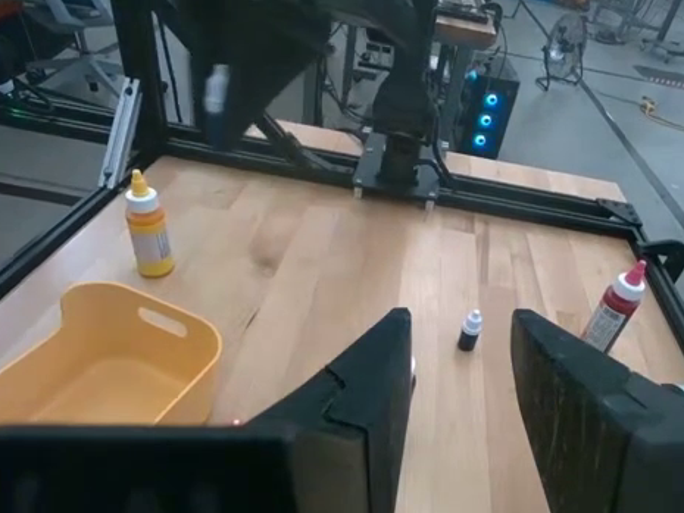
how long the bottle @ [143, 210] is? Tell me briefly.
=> Maybe 11.3 centimetres.
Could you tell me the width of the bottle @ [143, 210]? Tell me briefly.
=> 3.4 centimetres
